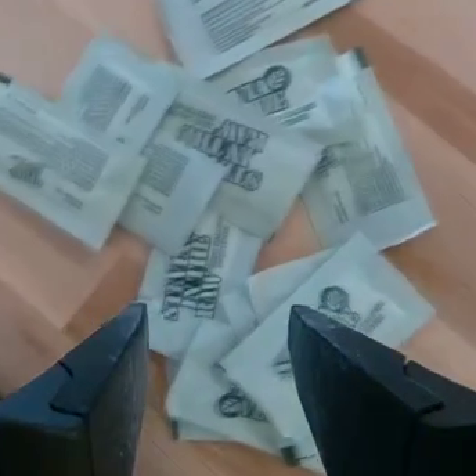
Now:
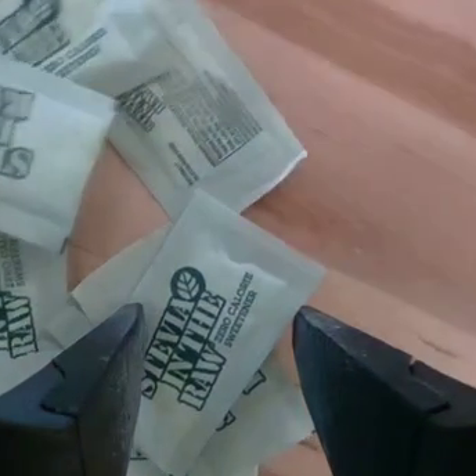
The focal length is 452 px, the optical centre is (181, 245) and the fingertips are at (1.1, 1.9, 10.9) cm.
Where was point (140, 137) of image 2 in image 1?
[315, 181]
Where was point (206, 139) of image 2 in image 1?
[363, 194]
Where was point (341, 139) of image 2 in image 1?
[463, 218]
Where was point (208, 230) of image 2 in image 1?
[357, 261]
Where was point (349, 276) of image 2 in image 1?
[442, 320]
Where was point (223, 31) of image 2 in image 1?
[396, 122]
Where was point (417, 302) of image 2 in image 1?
out of view
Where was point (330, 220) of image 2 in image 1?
[438, 276]
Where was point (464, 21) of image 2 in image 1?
out of view
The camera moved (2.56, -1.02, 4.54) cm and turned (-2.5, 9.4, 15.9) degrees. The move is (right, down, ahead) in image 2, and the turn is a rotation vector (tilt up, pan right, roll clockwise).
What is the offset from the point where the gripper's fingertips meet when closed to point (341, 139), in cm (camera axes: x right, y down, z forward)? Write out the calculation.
Same point in image 1: (463, 218)
Lens distortion: too large to triangulate
Depth by eye ≈ 11.1 cm
Right of the camera = (x - centre x) * depth / focal length = (341 - 181) * 11.1 / 452 = 3.9 cm
Down from the camera = (y - centre y) * depth / focal length = (139 - 245) * 11.1 / 452 = -2.6 cm
From the fingertips = (right, down, depth) - fingertips = (3.9, -2.6, 11.1) - (1.1, 1.9, 10.9) = (2.8, -4.5, 0.2) cm
Between the fingers? no
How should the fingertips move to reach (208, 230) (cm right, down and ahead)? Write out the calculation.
Same point in image 1: (357, 261)
Lens distortion: small
Without the rotation = (357, 261) rotated by (2.5, -9.4, -15.9) degrees = (272, 205)
Disparity in x = 272 - 208 = 64 px
Pixels from centre = 272 - 181 = 91 px
Depth = (focal length * move right - pixels from centre * move ahead) / disparity = (452 * 2.56 - 91 * 4.54) / 64 = (1157.12 - 413.14) / 64 = 743.98 / 64 = 11.6 cm
Right of the camera = (x - centre x) * depth / focal length = (208 - 181) * 11.6 / 452 = 0.7 cm
Down from the camera = (y - centre y) * depth / focal length = (230 - 245) * 11.6 / 452 = -0.4 cm
From the fingertips = (right, down, depth) - fingertips = (0.7, -0.4, 11.6) - (1.1, 1.9, 10.9) = (-0.4, -2.3, 0.7) cm
Between the fingers? no
